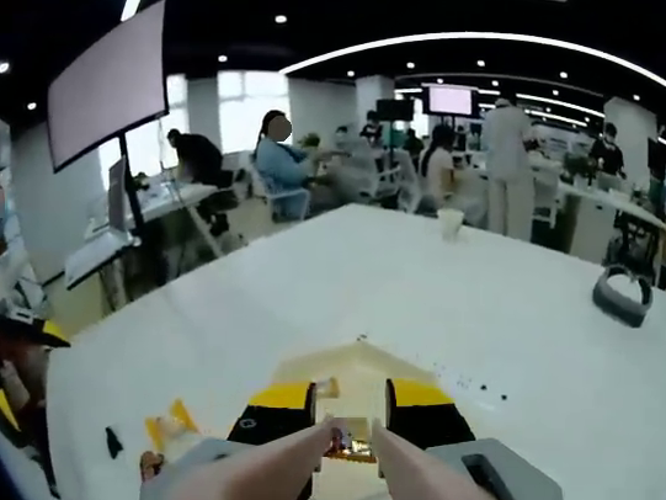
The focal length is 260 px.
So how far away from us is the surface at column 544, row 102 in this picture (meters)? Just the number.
3.636
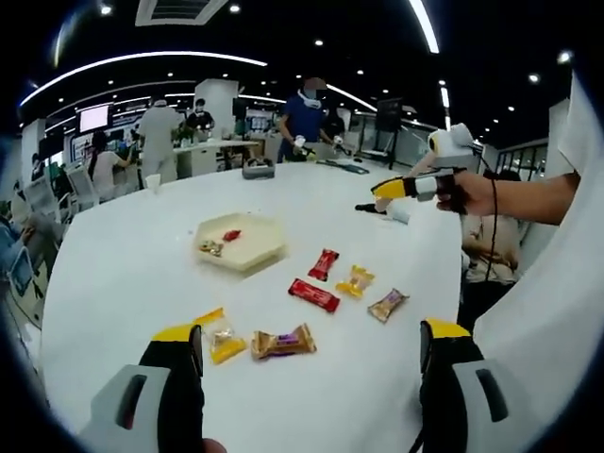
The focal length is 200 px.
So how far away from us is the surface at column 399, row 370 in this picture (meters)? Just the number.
0.204
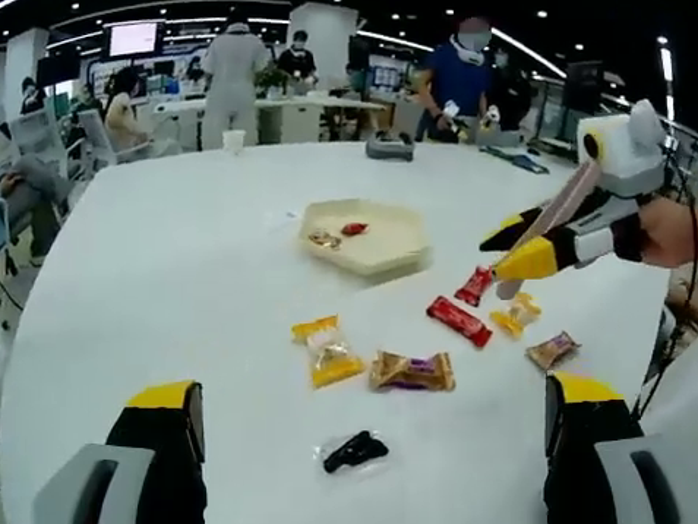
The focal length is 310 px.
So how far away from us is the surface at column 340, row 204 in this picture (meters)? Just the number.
0.553
